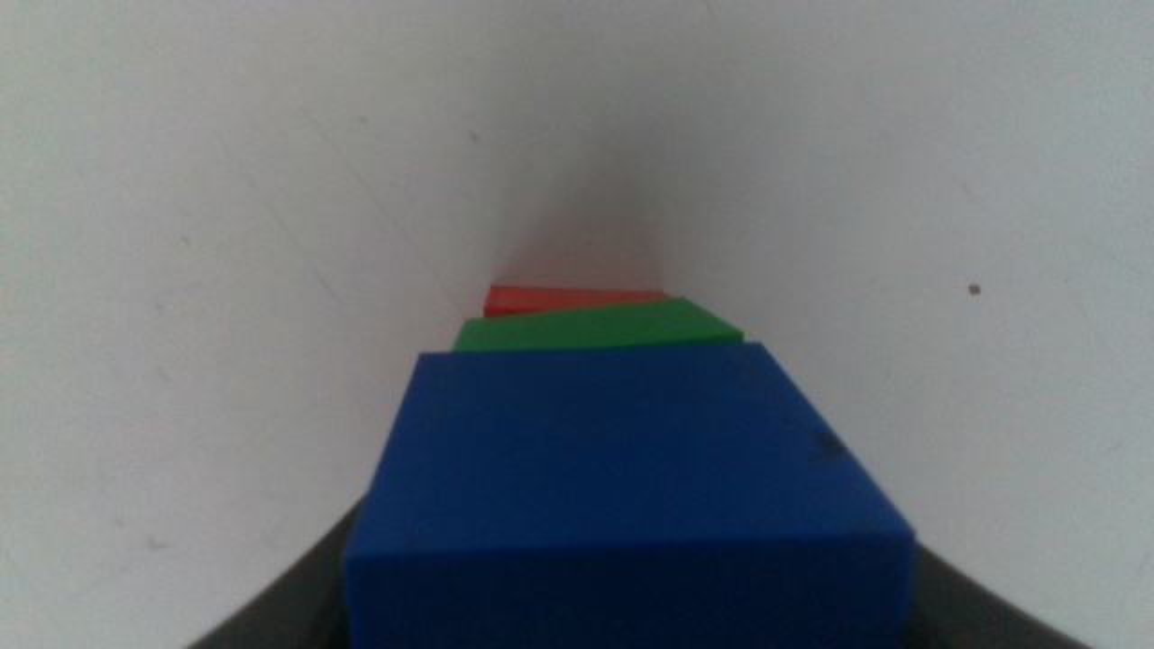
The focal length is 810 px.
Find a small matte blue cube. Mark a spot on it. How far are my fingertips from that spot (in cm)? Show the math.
Where the fingertips would meet: at (611, 524), depth ≈ 11.9 cm
Small matte blue cube: at (622, 502), depth ≈ 9.1 cm
Forward = object depth − fingertip depth = 9.1 − 11.9 = -2.8 cm
Right of the fingertips ≈ 0.0 cm
Down from the fingertips ≈ -0.9 cm
Distance = √(forward² + right² + down²) = √((-2.8)² + 0.0² + (-0.9)²) = 2.9 cm
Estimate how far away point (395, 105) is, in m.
0.219
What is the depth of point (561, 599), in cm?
8.2
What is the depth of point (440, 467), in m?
0.098
